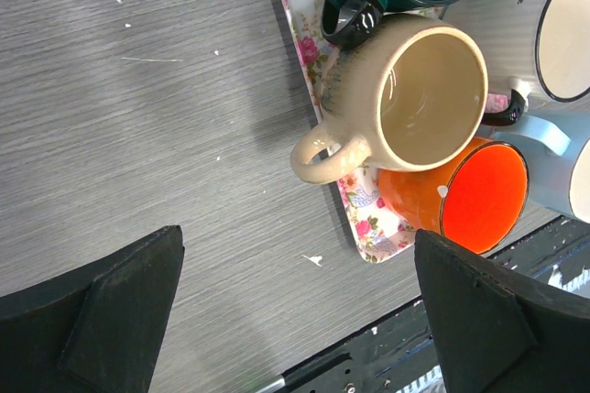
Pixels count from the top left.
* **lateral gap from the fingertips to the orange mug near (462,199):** Right: 11 cm
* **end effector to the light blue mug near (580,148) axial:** 12 cm
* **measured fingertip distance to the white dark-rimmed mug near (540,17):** 21 cm
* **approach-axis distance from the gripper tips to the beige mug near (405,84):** 16 cm
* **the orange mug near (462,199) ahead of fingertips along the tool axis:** 9 cm
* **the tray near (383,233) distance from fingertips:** 23 cm
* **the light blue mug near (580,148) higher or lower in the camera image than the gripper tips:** Higher
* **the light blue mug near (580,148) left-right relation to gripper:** Right
